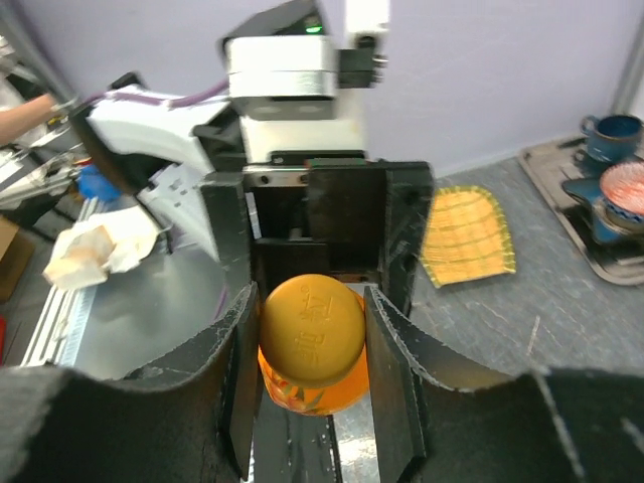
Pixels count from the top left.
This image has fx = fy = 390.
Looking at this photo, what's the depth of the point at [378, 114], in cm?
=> 77.4 cm
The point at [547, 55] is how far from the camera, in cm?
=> 73.1 cm
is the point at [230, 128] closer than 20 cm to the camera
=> No
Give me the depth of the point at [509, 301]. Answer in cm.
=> 61.1 cm
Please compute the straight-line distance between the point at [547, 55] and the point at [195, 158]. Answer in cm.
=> 71.9 cm
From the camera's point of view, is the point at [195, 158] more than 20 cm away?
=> Yes
